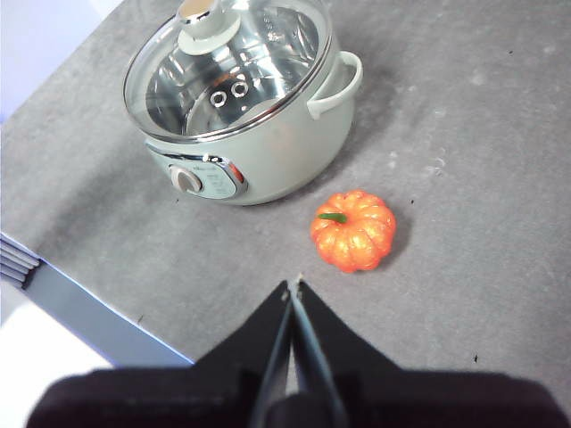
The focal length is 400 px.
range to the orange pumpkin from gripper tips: 0.254 m
